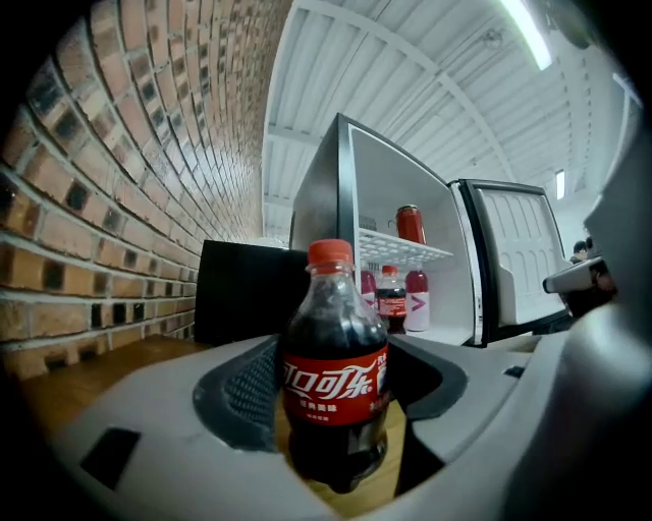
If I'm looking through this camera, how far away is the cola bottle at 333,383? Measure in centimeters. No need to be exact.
approximately 7 centimeters
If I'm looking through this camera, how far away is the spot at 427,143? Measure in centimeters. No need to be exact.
approximately 156 centimeters
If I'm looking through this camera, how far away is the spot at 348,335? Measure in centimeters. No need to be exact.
approximately 9 centimeters
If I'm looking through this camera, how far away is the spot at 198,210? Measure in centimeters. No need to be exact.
approximately 51 centimeters
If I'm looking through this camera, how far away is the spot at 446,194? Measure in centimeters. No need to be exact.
approximately 38 centimeters
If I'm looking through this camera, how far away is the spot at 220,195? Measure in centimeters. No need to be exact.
approximately 72 centimeters
